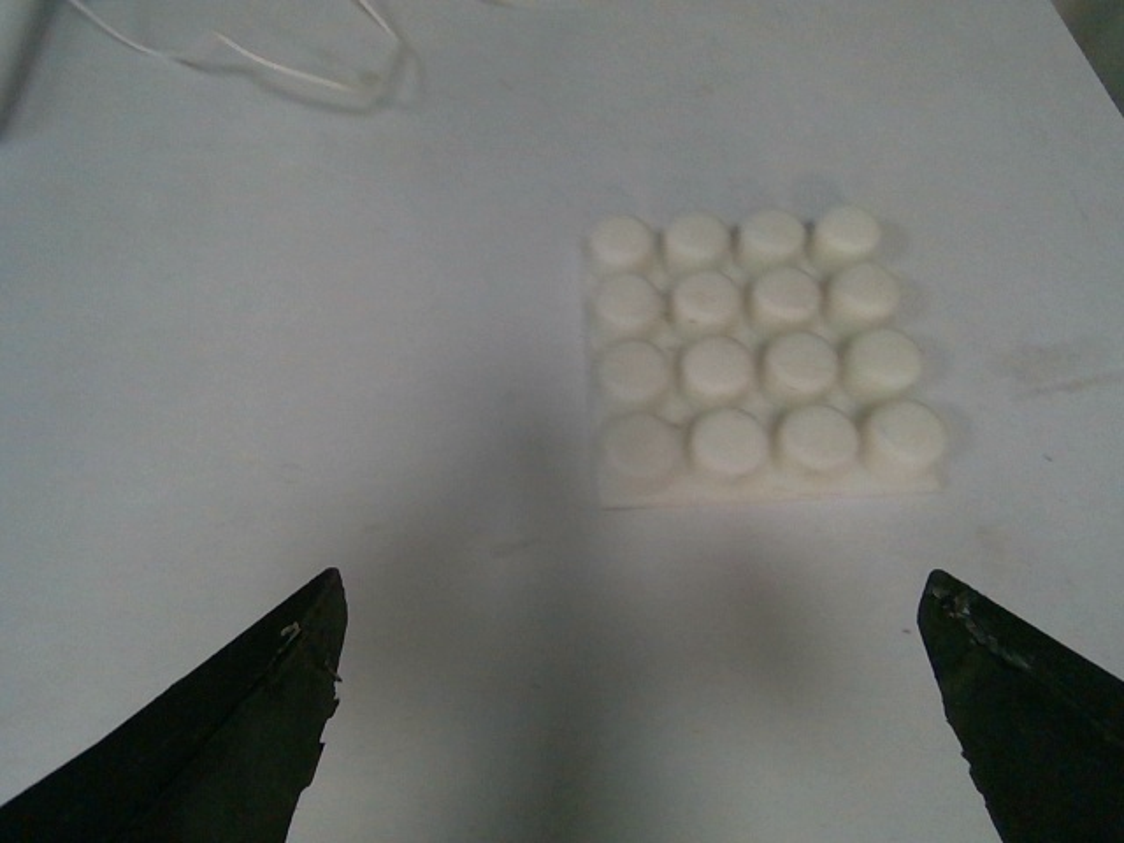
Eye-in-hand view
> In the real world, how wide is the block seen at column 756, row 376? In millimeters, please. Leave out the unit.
124
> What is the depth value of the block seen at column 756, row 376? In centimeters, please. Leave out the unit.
27.3
